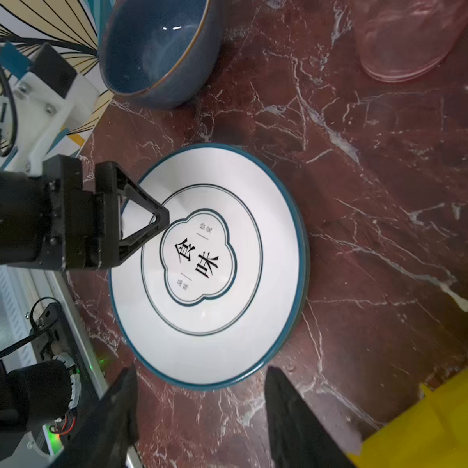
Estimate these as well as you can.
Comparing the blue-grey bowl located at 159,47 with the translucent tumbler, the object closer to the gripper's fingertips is the translucent tumbler.
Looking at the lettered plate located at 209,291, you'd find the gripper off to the left in this shot.
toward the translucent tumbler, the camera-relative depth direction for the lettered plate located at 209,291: closer
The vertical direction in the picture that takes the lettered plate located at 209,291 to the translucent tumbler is up.
